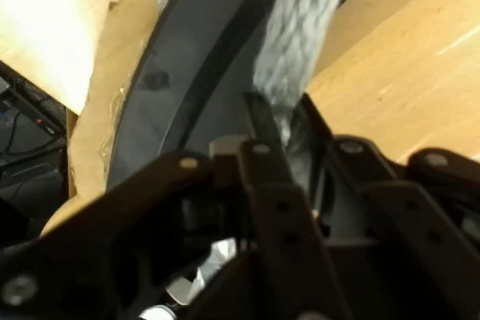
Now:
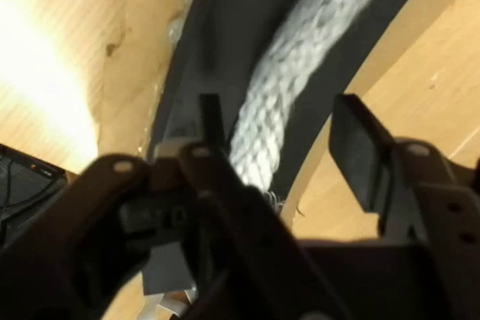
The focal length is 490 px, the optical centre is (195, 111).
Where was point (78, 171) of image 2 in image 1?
[77, 109]
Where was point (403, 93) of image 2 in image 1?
[354, 99]
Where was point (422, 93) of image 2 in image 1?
[371, 103]
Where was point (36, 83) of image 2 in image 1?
[54, 25]
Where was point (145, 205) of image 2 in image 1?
on the gripper
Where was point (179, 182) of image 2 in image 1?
on the gripper
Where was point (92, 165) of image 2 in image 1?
moved
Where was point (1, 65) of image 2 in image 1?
[29, 5]
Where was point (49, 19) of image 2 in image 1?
out of view
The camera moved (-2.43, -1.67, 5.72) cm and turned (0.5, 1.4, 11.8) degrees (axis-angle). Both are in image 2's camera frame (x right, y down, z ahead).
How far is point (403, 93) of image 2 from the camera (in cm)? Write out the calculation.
In image 1: (354, 99)
Lens distortion: small
With the camera's turn undone = (354, 99) rotated by (-0.5, -1.4, -11.8) degrees = (336, 73)
Shift in x = 336 − 403 = -67 px
Pixels from centre = 336 − 195 = 141 px
Depth = (focal length × move right − pixels from centre × move ahead) ÷ shift = (490 × (-2.43) − 141 × 5.72) ÷ (-67) = (-1190.7 − 806.52) ÷ (-67) = -1997.22 ÷ (-67) = 29.8 cm
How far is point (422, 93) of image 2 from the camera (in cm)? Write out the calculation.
In image 1: (371, 103)
Lens distortion: small
With the camera's turn undone = (371, 103) rotated by (-0.5, -1.4, -11.8) degrees = (353, 73)
Shift in x = 353 − 422 = -69 px
Pixels from centre = 353 − 195 = 158 px
Depth = (focal length × move right − pixels from centre × move ahead) ÷ shift = (490 × (-2.43) − 158 × 5.72) ÷ (-69) = (-1190.7 − 903.76) ÷ (-69) = -2094.46 ÷ (-69) = 30.4 cm
